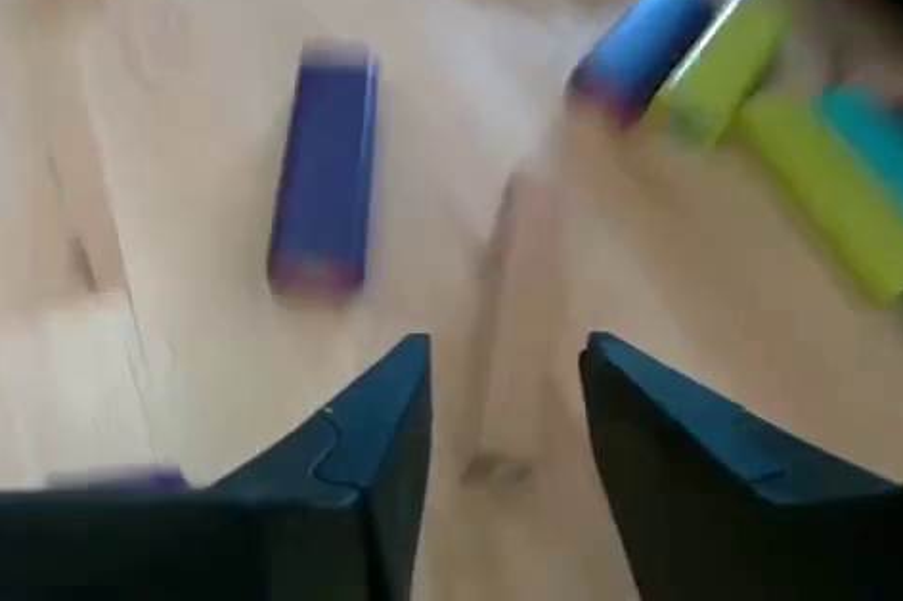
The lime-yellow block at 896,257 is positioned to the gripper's right.
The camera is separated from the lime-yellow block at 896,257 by 7 inches.
